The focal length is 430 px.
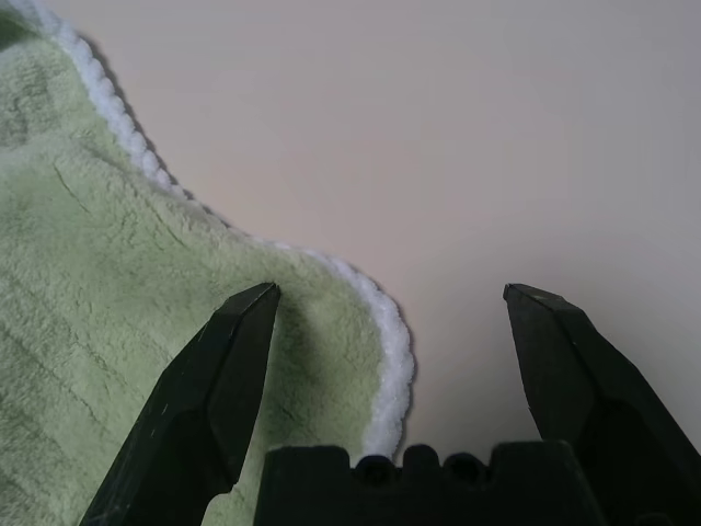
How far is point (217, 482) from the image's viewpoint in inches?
3.25

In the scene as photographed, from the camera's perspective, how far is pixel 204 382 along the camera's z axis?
0.078m

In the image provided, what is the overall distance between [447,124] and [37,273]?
0.460 ft

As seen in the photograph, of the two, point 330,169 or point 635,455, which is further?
point 330,169

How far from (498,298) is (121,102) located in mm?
147

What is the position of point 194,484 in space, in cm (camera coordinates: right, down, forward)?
(-2.6, 3.9, 7.6)

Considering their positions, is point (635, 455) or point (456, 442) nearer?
point (635, 455)

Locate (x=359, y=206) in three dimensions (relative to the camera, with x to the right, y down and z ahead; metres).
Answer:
(0.005, -0.019, 0.143)

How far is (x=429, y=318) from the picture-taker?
133mm

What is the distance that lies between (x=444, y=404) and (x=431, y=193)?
2.60 inches

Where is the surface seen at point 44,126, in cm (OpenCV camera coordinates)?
(-10.5, -4.9, 15.0)

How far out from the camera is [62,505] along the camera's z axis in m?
0.119

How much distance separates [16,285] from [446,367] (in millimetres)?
135

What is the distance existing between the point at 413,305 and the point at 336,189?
46 mm

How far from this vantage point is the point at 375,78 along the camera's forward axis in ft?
0.484

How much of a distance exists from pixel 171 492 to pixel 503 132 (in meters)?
0.134

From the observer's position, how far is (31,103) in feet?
0.497

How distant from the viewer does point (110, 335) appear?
134 mm

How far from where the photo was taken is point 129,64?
0.161m

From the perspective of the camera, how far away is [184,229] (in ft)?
0.418

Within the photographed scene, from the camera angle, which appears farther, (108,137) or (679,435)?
(108,137)
